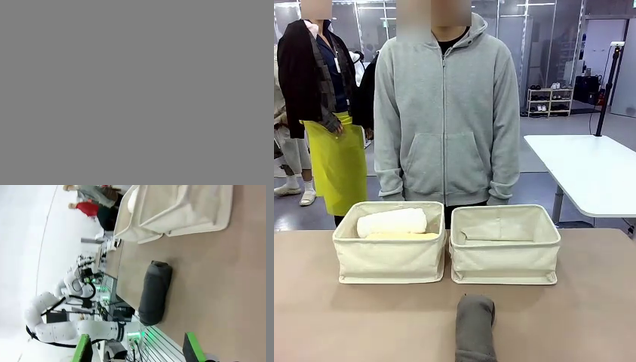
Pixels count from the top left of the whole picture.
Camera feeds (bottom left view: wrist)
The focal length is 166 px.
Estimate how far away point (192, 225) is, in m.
0.37
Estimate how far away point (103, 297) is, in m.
2.35
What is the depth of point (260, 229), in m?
0.24
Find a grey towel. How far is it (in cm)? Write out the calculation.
Position in the image: (154, 299)
Edge pixels: (147, 325), (161, 262)
Size in pixels = √((161 − 147)² + (325 − 262)²) = 65 px
Actual size ≈ 20.7 cm
Distance = focal length × actual size ÷ size in pixels = 166 × 20.7 ÷ 65 = 52.9 cm
